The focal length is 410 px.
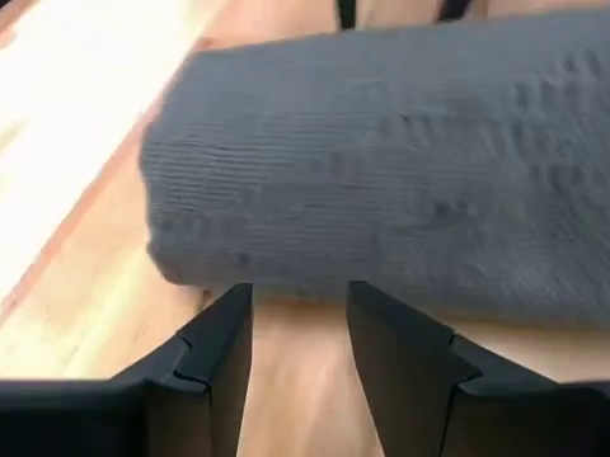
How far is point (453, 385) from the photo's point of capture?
0.06 metres

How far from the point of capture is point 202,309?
0.15 meters

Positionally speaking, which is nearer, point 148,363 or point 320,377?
point 148,363

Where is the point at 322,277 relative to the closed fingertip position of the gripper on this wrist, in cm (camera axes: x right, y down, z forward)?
(0.5, -0.5, 1.8)

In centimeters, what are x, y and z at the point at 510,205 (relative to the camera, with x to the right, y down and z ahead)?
(5.6, -0.7, 11.9)

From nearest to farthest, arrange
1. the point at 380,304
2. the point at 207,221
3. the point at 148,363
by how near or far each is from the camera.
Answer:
the point at 148,363, the point at 380,304, the point at 207,221

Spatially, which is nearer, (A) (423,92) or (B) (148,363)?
(B) (148,363)

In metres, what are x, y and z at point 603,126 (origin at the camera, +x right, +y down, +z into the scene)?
(0.077, -0.027, 0.114)

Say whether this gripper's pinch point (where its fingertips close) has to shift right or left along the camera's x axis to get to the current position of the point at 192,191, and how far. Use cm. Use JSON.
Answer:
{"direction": "left", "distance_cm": 3.5}

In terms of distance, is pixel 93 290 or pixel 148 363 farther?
pixel 93 290

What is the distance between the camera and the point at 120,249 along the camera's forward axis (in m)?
0.17

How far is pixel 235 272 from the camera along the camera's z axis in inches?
5.16

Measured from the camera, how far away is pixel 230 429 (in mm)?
72

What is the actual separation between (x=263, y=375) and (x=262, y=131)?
0.257ft

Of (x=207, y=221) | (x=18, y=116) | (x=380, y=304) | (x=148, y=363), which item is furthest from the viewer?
(x=18, y=116)

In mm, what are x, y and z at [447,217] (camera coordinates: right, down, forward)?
(40, -3, 121)

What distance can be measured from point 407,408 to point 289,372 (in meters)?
0.07

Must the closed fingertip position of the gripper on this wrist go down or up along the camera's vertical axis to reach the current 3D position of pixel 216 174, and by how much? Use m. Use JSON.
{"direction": "up", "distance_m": 0.037}

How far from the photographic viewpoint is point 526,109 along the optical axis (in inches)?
4.59

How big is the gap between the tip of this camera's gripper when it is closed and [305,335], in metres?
0.03

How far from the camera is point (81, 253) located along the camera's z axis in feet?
0.55

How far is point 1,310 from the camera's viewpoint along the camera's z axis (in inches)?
6.11

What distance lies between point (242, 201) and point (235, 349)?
6.0 cm

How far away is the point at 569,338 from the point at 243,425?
0.349ft

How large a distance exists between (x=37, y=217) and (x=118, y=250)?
51mm

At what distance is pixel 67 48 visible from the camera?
25.5 cm

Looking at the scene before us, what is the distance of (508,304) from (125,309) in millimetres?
130
